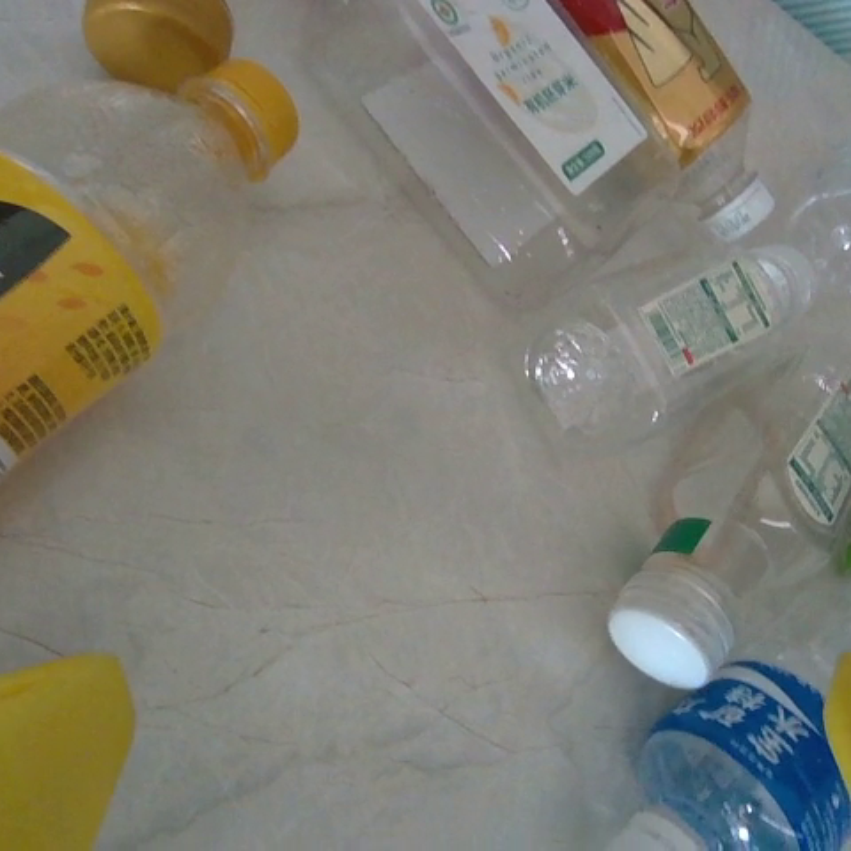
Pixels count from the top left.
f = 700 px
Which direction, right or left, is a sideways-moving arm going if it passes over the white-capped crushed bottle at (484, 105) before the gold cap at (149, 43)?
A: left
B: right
A

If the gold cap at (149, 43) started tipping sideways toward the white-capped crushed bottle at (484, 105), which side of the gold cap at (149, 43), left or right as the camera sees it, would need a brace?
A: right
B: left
A

